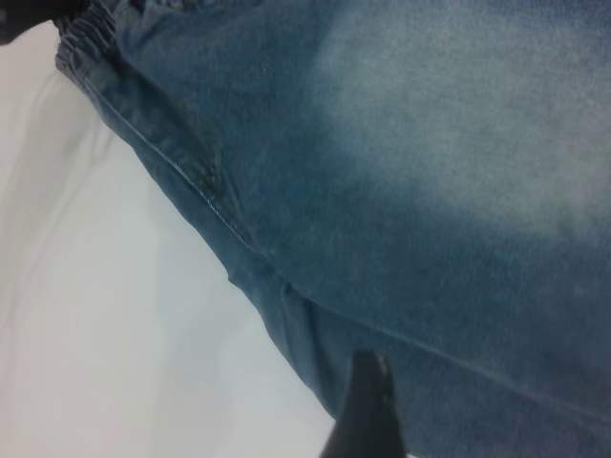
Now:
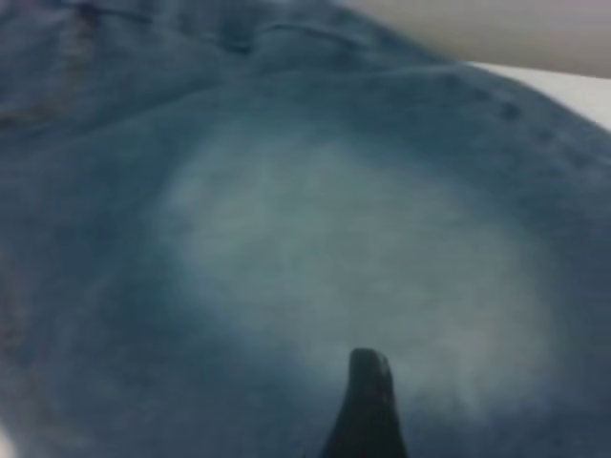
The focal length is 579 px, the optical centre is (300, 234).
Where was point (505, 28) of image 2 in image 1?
out of view
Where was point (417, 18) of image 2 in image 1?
out of view
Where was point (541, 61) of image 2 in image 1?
out of view
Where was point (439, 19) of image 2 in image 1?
out of view
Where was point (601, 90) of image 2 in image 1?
out of view
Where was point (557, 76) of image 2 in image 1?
out of view
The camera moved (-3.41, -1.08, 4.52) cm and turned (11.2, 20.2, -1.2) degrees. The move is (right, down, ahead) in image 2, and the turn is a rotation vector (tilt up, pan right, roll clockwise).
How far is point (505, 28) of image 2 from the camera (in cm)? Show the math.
In image 1: out of view, so can't triangulate
Depth: about 35.7 cm
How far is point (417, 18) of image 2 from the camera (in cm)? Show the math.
In image 1: out of view, so can't triangulate
Depth: about 37.1 cm
